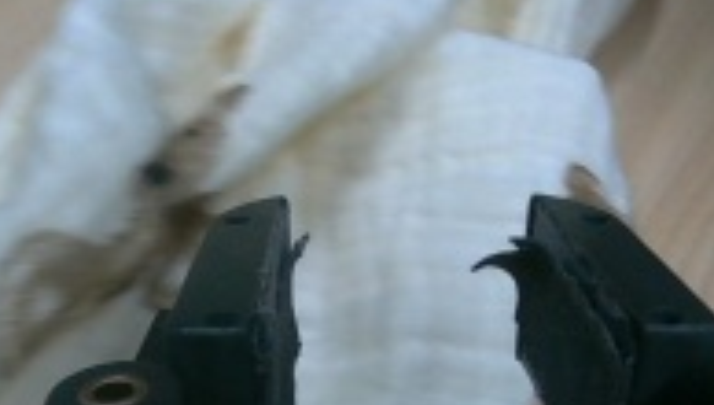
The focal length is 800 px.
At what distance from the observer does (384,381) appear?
0.15 meters

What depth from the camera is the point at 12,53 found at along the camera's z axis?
207 mm

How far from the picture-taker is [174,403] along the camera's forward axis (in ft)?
0.23

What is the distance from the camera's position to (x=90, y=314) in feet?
0.42

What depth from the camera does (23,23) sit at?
213 millimetres

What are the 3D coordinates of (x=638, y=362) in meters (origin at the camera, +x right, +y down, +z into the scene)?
(0.025, 0.014, 0.070)

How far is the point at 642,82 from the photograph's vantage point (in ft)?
0.76

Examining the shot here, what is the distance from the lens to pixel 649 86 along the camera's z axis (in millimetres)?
231

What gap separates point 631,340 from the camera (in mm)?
71

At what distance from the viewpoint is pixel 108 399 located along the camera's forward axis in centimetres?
7.1

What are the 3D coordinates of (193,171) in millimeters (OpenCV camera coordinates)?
(-29, -5, 142)

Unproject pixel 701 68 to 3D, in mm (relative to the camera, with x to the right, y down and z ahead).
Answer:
(101, -39, 238)
